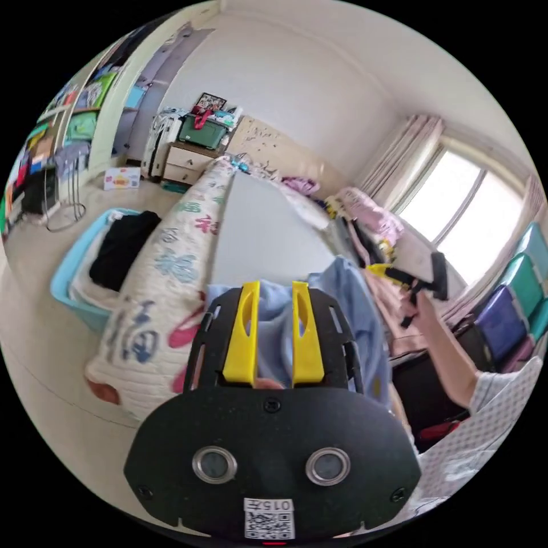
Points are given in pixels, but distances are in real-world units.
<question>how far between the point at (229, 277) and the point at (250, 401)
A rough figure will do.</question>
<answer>28 centimeters</answer>
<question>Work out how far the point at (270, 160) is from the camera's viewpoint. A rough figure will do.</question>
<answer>179 centimeters</answer>
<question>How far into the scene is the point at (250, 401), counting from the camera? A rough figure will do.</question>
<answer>5 centimeters</answer>
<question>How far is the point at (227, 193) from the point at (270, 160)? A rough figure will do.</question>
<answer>160 centimeters</answer>
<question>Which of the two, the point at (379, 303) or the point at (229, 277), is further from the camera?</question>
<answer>the point at (379, 303)</answer>
